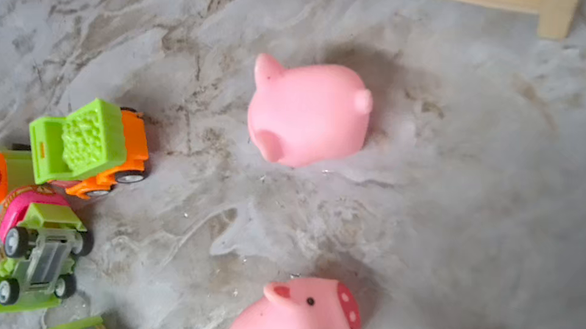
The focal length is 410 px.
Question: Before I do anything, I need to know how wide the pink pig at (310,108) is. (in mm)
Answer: About 41 mm.

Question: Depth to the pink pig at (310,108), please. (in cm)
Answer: Close to 12.9 cm.

